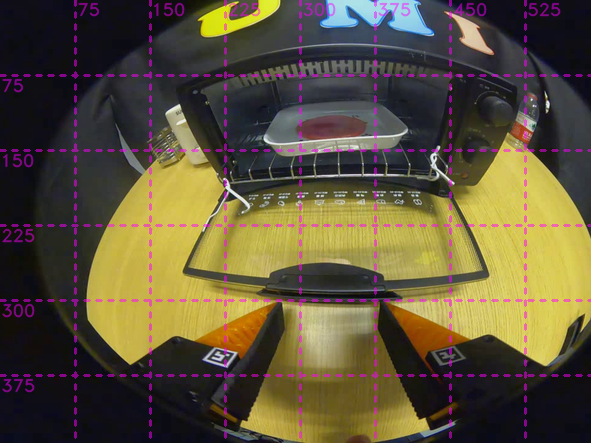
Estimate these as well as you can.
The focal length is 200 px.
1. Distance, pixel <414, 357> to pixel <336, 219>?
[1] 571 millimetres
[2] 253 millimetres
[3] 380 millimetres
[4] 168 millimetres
[4]
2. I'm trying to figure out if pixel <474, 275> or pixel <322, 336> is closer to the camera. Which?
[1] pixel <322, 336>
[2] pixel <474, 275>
[2]
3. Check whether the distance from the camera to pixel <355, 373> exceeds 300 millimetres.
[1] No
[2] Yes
[1]
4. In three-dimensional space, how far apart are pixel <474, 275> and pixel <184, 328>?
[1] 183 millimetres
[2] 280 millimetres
[2]
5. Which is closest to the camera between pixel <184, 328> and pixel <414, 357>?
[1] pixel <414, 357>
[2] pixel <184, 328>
[1]
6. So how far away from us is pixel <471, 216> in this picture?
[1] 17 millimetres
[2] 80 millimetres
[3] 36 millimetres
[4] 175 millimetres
[4]
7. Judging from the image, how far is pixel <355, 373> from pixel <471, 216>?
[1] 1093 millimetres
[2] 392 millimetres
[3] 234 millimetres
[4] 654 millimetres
[3]
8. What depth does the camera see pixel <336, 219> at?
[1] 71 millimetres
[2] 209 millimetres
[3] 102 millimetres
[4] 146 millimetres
[2]
